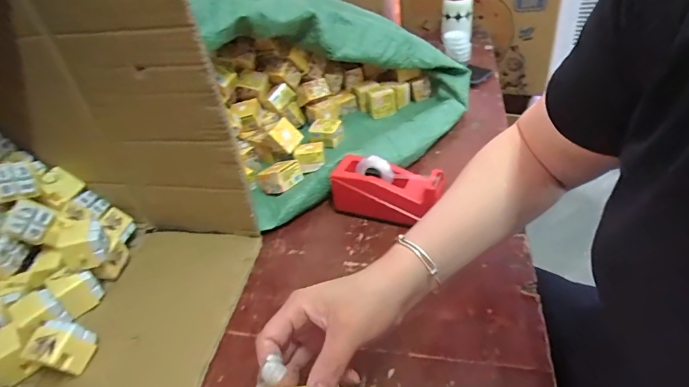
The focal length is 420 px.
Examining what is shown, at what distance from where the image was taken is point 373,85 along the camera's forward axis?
0.797 meters

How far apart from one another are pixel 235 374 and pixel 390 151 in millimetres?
362

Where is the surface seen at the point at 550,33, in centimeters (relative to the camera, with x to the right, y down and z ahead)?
(55.4, -43.0, 111.5)

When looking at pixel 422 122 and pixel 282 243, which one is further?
pixel 422 122

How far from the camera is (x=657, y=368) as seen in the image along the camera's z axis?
38.1cm

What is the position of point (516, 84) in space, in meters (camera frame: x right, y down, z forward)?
(0.483, -0.307, 1.169)

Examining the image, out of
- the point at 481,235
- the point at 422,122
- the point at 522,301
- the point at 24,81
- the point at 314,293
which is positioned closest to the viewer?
the point at 314,293

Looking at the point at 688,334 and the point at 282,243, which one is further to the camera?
the point at 282,243

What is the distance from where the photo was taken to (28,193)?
1.649ft

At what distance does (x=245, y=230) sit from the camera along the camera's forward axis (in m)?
0.555

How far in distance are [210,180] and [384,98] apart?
15.04 inches

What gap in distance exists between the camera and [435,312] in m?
0.442

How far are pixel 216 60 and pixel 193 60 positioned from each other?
333 millimetres

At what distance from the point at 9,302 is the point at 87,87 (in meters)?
0.262

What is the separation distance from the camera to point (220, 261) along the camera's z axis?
0.550 meters

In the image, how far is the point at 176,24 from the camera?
39.0 centimetres

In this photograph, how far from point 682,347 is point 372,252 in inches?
12.45

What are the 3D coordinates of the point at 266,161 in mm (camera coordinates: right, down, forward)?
(-132, -54, 703)

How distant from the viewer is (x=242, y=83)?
28.98 inches

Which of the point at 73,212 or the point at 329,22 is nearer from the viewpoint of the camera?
the point at 73,212

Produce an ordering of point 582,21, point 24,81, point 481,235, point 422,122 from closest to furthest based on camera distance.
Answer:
point 481,235
point 24,81
point 422,122
point 582,21

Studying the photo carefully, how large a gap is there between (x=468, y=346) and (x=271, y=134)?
0.430m

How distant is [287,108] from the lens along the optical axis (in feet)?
2.525
